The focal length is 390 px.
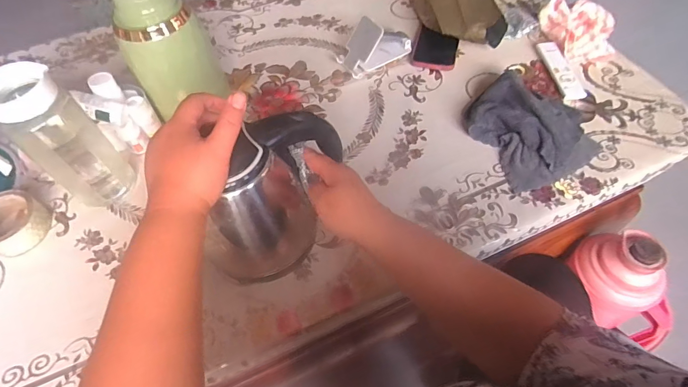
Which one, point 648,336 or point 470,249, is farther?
point 648,336

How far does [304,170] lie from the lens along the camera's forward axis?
457mm

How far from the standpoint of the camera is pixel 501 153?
0.606 m

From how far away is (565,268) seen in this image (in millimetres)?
563

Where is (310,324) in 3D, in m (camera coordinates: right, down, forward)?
(-0.041, 0.163, 0.483)

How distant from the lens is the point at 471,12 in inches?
28.54

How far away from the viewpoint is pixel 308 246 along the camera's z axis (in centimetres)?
52.1

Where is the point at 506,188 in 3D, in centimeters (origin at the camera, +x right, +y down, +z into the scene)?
(23.9, -0.8, 57.5)

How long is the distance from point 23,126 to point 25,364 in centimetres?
28.9

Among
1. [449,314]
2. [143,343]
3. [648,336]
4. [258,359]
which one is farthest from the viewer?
[648,336]

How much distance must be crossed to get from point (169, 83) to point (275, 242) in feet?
1.102

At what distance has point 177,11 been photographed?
557 mm

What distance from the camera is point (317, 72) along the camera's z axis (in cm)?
73.8

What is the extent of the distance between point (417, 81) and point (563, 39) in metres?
0.279

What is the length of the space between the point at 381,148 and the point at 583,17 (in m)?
0.480

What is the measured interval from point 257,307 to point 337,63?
47.0cm

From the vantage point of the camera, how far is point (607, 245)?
0.720 m

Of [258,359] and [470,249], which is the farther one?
[470,249]

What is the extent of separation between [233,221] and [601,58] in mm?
741

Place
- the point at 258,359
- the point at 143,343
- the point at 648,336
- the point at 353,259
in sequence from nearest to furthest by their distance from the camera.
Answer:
the point at 143,343
the point at 258,359
the point at 353,259
the point at 648,336

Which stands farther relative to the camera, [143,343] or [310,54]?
[310,54]

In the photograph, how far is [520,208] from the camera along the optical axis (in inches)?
21.87

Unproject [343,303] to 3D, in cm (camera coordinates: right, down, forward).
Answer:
(-0.1, 14.1, 49.9)
